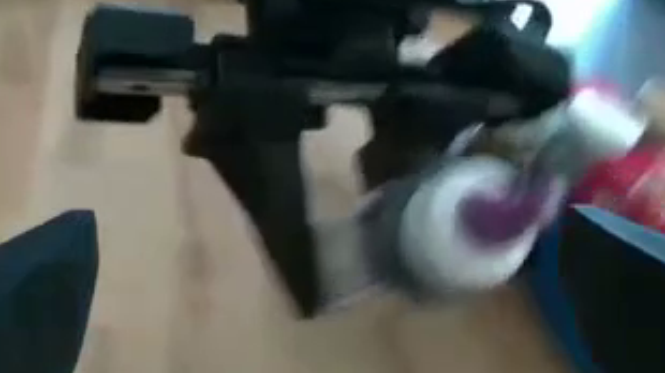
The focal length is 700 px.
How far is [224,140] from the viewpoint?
244 millimetres

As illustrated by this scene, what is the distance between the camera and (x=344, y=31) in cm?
24.4

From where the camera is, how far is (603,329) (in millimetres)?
101

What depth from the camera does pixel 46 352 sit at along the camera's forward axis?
8.7 cm

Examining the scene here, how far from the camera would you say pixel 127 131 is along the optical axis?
0.492m

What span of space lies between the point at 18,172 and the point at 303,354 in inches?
8.49

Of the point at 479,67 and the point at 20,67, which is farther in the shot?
the point at 20,67

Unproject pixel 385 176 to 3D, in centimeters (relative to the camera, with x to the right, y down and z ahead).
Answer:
(1.9, -0.4, 26.6)

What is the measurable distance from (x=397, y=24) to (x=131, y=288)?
230 millimetres

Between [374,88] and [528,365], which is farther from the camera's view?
[528,365]

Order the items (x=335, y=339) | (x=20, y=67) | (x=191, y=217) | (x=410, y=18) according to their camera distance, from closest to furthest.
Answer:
(x=410, y=18), (x=335, y=339), (x=191, y=217), (x=20, y=67)

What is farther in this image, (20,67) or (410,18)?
(20,67)

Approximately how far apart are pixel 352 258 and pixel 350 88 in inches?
2.56

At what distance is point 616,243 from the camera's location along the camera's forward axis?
0.316 feet

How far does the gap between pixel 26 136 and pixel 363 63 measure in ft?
1.004

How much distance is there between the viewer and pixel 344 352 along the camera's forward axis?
0.400m

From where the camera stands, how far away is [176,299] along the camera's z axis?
0.397 metres

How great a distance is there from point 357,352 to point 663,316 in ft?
1.063

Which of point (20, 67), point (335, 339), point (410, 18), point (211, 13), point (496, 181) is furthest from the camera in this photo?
point (211, 13)

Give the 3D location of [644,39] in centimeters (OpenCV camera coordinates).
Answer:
(134.3, -64.1, 308.2)

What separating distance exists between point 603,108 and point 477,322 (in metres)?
0.153

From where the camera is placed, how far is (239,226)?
45.1 centimetres

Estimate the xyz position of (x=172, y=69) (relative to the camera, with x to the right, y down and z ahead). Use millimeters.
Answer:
(-51, -37, 218)
